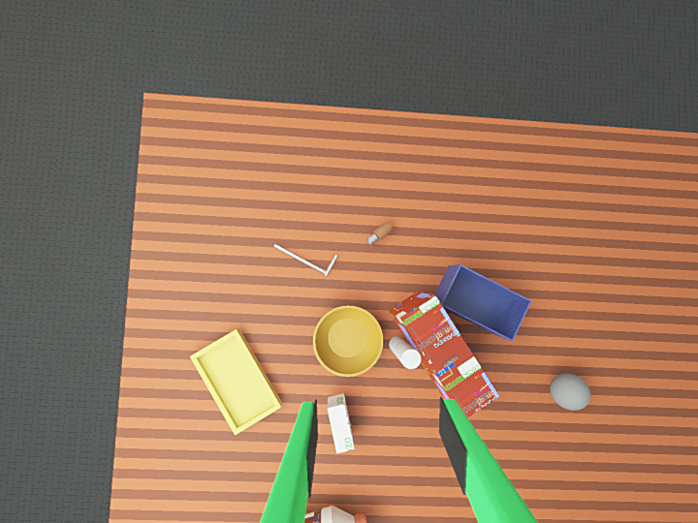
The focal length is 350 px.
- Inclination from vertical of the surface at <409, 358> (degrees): 90 deg
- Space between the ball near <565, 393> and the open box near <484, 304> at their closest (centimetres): 8 centimetres
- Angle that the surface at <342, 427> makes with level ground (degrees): 0 deg
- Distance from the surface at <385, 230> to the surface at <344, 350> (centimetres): 16 centimetres
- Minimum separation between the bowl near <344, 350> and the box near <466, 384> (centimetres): 2 centimetres
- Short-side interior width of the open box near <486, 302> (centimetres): 5 centimetres
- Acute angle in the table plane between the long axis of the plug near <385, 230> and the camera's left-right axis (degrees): 40 deg
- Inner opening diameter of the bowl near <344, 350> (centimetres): 8 centimetres
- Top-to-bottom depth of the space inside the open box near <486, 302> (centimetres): 4 centimetres
